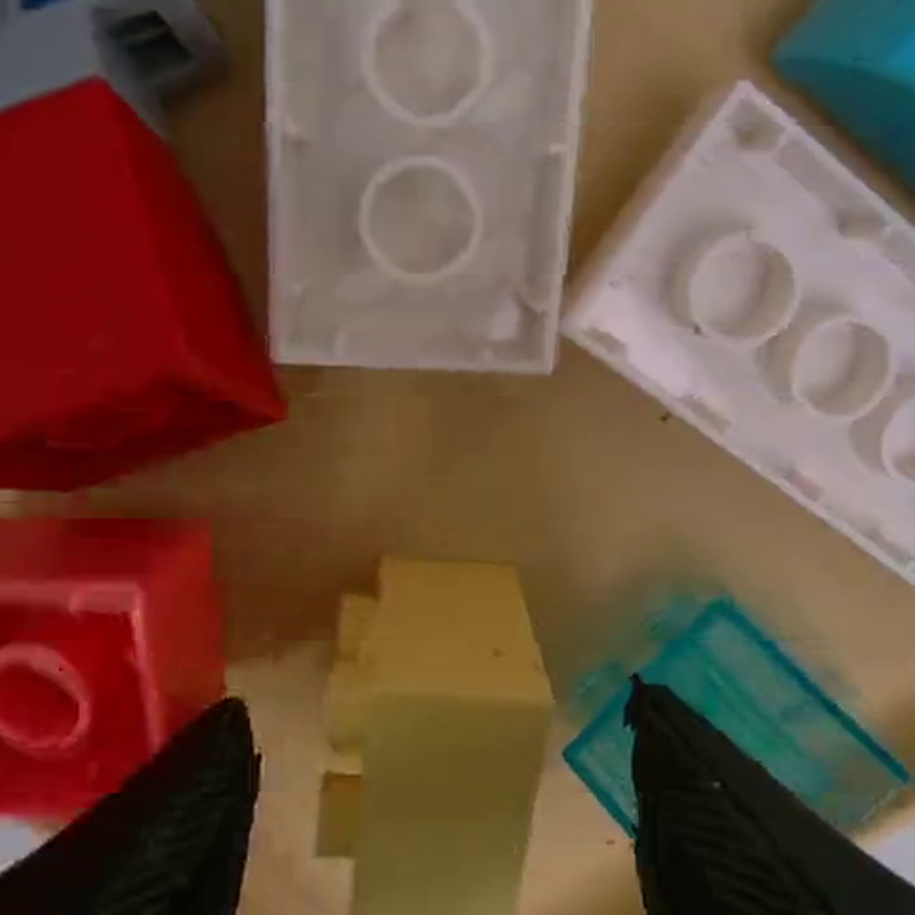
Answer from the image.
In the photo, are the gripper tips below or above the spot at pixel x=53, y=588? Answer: The gripper tips appear below the spot at pixel x=53, y=588 in the photo.
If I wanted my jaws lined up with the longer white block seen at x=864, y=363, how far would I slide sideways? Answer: Roughly 49 mm to the right for the longer white block seen at x=864, y=363.
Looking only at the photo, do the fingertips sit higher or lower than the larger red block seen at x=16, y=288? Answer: In the photo, the fingertips appear lower than the larger red block seen at x=16, y=288.
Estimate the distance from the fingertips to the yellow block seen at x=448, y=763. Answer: It measures 20 mm.
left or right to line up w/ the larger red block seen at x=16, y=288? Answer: Hmm, left.
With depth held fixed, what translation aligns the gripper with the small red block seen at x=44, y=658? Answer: Go 43 mm to the left and 19 mm up.
